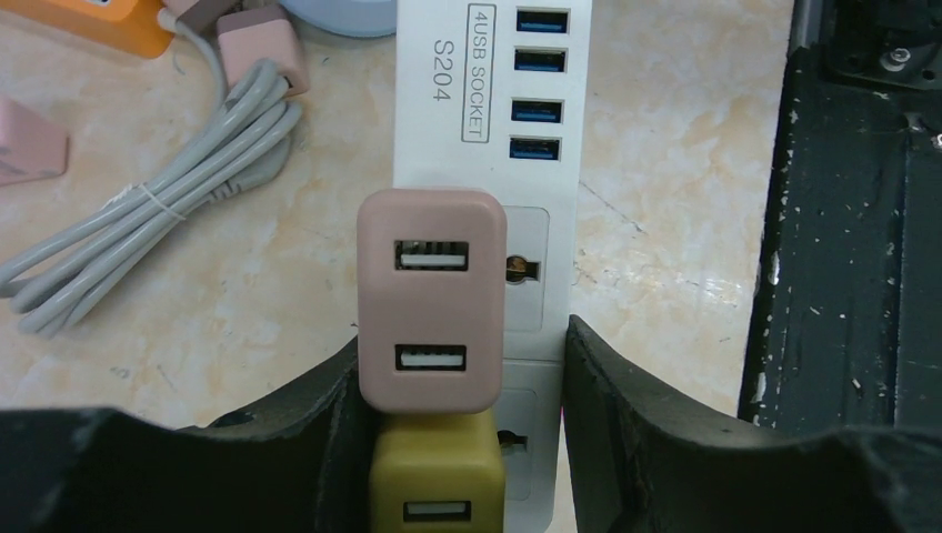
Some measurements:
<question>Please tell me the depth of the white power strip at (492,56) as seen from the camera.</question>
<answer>4.7 inches.</answer>
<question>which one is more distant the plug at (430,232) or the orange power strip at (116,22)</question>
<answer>The orange power strip.</answer>
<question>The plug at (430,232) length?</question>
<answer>1.5 inches.</answer>
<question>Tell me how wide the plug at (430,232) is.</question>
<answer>1.0 inches.</answer>
